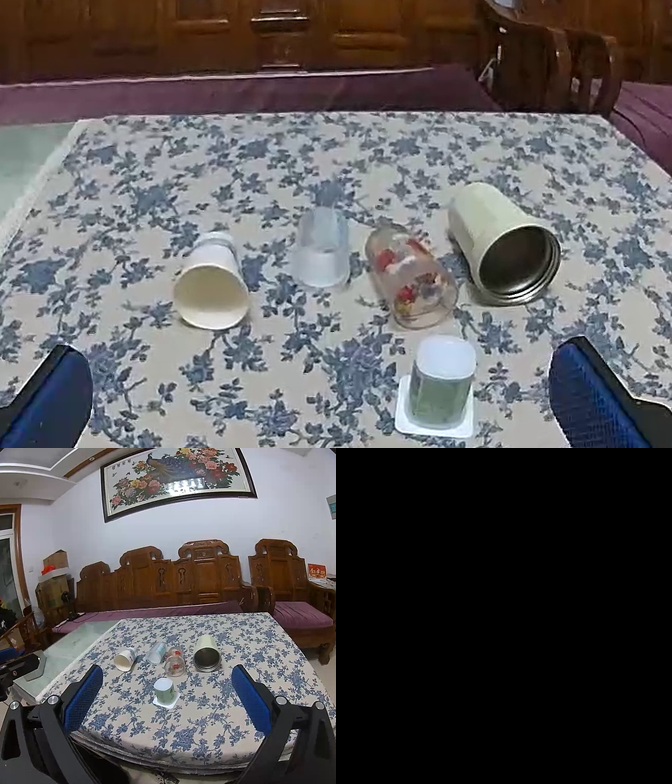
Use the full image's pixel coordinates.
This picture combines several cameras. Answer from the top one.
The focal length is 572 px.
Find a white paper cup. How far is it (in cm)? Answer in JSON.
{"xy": [212, 280], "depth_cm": 50.0}
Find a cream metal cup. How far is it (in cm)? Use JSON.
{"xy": [502, 243], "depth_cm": 56.2}
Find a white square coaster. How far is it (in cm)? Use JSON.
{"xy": [433, 424], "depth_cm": 41.1}
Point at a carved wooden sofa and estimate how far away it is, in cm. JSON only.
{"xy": [176, 1], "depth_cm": 154.2}
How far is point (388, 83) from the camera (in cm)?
145.9
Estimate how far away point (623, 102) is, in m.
1.353
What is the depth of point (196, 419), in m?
0.420
